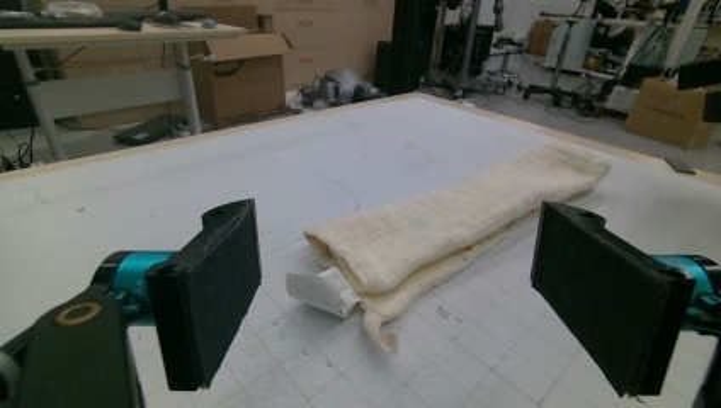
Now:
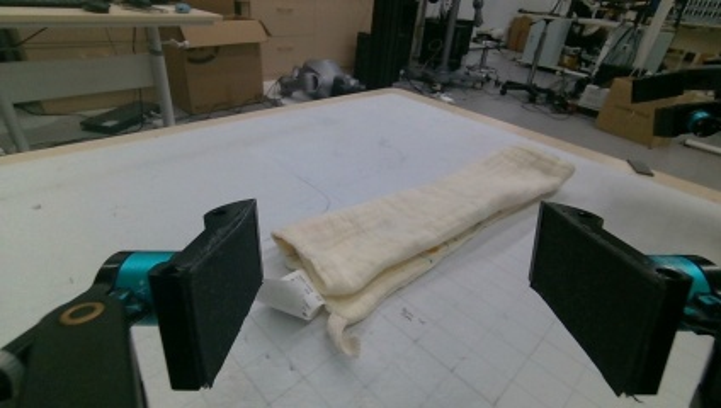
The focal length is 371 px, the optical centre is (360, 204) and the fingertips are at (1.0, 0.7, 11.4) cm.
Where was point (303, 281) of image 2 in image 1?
[338, 278]
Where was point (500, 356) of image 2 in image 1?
[543, 355]
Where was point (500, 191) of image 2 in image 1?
[534, 189]
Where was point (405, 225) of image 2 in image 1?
[437, 223]
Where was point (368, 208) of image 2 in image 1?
[399, 207]
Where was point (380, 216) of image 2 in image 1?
[411, 215]
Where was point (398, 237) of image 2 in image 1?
[431, 235]
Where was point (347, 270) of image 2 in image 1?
[381, 267]
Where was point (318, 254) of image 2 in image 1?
[352, 251]
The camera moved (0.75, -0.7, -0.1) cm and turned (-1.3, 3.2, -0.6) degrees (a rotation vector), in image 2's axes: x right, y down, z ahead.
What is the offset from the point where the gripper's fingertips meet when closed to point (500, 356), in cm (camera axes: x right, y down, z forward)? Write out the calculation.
Match in image 1: (543, 355)
Lens distortion: small
Without the rotation = (543, 355) rotated by (1.3, -3.2, 0.6) degrees = (515, 343)
Disparity in x = 515 − 500 = 15 px
Pixels from centre = 515 − 360 = 155 px
Depth = (focal length × move right − pixels from centre × move ahead) / disparity = (371 × 0.75 − 155 × (-0.1)) / 15 = (278.25 − (-15.5)) / 15 = 293.75 / 15 = 19.6 cm
Right of the camera = (x − centre x) × depth / focal length = (500 − 360) × 19.6 / 371 = 7.4 cm
Down from the camera = (y − centre y) × depth / focal length = (356 − 204) × 19.6 / 371 = 8.0 cm
From the fingertips = (right, down, depth) − fingertips = (7.4, 8.0, 19.6) − (1.0, 0.7, 11.4) = (6.4, 7.3, 8.2) cm
Between the fingers? no
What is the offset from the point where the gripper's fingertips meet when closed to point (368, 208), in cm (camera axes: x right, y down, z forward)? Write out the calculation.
Match in image 1: (399, 207)
Lens distortion: small
Without the rotation = (399, 207) rotated by (1.3, -3.2, 0.6) degrees = (378, 199)
Disparity in x = 378 − 368 = 10 px
Pixels from centre = 378 − 360 = 18 px
Depth = (focal length × move right − pixels from centre × move ahead) / disparity = (371 × 0.75 − 18 × (-0.1)) / 10 = (278.25 − (-1.8)) / 10 = 280.05 / 10 = 28.0 cm
Right of the camera = (x − centre x) × depth / focal length = (368 − 360) × 28.0 / 371 = 0.6 cm
Down from the camera = (y − centre y) × depth / focal length = (208 − 204) × 28.0 / 371 = 0.3 cm
From the fingertips = (right, down, depth) − fingertips = (0.6, 0.3, 28.0) − (1.0, 0.7, 11.4) = (-0.4, -0.4, 16.6) cm
Between the fingers? no
